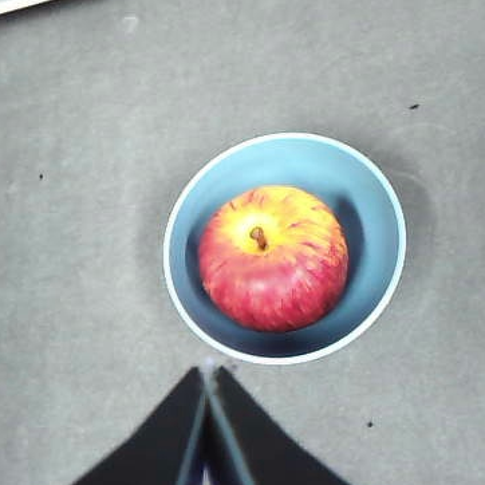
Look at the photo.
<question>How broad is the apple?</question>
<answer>0.073 m</answer>
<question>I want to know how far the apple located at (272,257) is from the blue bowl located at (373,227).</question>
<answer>0.062 m</answer>
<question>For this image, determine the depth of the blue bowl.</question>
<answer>0.310 m</answer>
